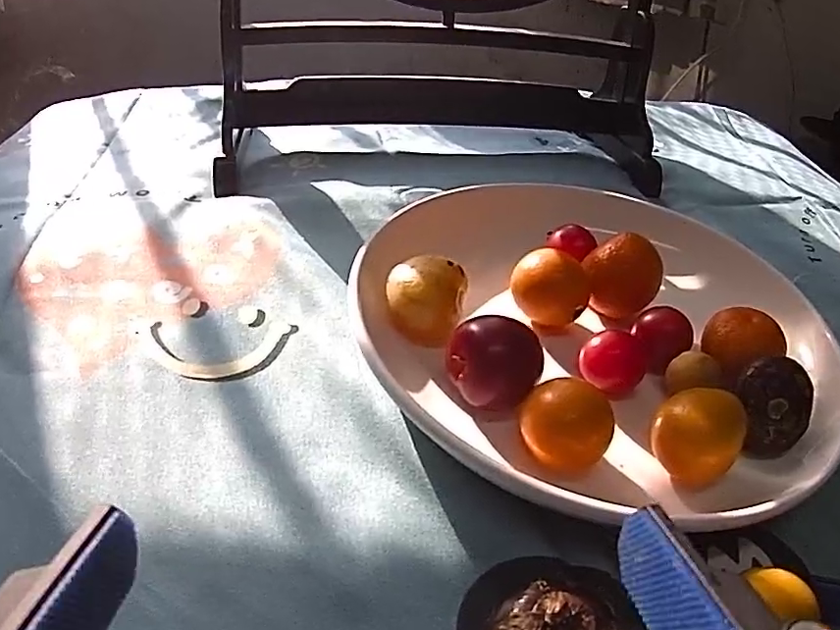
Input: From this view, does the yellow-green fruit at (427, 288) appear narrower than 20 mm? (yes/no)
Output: No.
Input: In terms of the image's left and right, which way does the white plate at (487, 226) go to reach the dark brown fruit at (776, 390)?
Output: Right.
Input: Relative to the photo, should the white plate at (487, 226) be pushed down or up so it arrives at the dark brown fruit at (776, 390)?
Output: Down.
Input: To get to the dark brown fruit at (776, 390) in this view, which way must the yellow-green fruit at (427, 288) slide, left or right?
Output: Right.
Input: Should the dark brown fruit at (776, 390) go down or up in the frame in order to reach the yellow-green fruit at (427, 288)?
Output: Up.
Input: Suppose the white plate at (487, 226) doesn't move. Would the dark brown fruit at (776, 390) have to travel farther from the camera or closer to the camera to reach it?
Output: Farther.
